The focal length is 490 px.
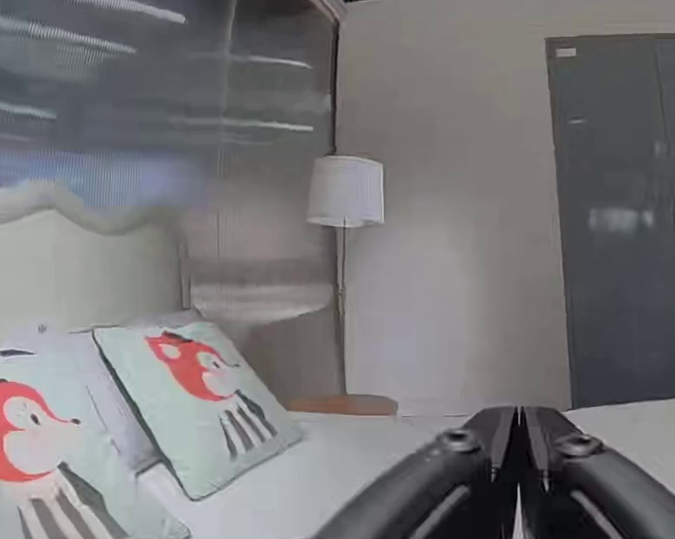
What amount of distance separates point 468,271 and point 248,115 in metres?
1.512

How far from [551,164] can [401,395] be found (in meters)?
1.677

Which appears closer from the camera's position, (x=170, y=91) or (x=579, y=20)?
(x=170, y=91)

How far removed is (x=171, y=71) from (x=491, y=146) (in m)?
1.890

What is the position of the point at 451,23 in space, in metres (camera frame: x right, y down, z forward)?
(0.661, -1.600, 2.882)

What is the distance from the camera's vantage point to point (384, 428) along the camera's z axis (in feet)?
4.224

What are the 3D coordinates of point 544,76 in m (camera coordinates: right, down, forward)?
(1.218, -1.191, 2.649)

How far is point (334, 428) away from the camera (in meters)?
1.322

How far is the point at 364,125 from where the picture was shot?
3098mm

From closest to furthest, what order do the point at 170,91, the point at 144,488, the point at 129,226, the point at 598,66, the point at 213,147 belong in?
the point at 144,488, the point at 129,226, the point at 170,91, the point at 213,147, the point at 598,66

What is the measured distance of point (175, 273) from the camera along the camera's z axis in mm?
1658

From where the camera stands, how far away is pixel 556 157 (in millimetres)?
2635

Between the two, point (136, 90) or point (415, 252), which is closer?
point (136, 90)

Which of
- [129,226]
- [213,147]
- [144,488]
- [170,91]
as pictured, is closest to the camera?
[144,488]

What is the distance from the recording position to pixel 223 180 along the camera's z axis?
6.798 ft

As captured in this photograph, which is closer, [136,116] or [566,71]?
[136,116]

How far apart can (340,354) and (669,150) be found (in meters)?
2.365

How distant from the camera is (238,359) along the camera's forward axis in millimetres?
1274

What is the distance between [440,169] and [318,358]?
132.0cm

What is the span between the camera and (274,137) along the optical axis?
2.474 metres

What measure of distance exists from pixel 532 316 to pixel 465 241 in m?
0.600

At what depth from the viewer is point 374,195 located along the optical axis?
7.679 feet

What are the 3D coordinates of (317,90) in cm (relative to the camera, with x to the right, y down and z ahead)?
(-16.8, -109.0, 296.9)
